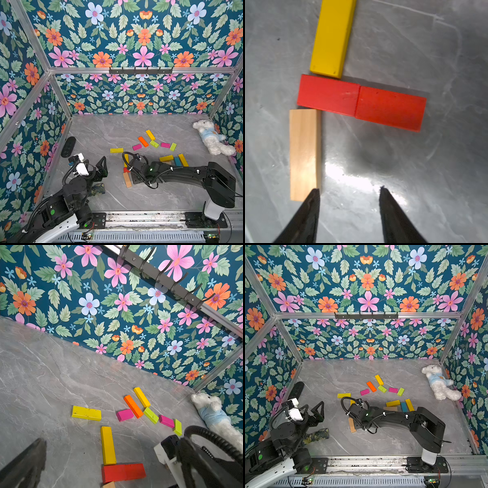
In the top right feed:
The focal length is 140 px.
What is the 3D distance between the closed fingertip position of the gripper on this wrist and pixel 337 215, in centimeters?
7.3

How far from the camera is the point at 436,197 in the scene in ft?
0.49

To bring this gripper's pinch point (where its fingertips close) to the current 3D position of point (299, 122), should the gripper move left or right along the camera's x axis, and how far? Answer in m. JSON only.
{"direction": "left", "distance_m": 0.051}

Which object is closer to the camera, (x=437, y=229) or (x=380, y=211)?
(x=380, y=211)

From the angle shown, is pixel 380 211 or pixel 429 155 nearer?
pixel 380 211

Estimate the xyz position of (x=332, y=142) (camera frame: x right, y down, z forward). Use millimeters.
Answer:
(-37, 21, 144)

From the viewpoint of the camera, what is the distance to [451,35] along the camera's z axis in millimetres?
141

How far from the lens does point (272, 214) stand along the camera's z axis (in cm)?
14.6

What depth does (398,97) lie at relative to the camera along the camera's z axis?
0.13 meters

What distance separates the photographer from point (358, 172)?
14.6 cm

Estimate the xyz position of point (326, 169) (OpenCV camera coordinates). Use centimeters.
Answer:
(-4.4, 4.9, 14.5)

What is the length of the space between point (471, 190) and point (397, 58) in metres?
0.14

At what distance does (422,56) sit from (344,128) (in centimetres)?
10.0

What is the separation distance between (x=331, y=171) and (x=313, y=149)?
0.105 feet

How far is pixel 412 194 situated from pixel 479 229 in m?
0.07

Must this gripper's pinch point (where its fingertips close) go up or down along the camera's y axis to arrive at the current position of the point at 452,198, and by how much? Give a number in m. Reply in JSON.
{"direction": "down", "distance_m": 0.020}

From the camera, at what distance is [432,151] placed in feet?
0.48

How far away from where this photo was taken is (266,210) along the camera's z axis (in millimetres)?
145

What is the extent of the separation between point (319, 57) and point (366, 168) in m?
0.12

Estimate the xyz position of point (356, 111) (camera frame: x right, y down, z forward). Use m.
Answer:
(-0.010, -0.009, 0.128)

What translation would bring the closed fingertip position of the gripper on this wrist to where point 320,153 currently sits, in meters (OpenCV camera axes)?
(-0.034, -0.016, 0.049)

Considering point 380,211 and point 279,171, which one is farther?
point 279,171

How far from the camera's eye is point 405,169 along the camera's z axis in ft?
0.48

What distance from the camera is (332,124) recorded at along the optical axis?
143 mm

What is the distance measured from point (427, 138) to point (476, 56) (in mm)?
82
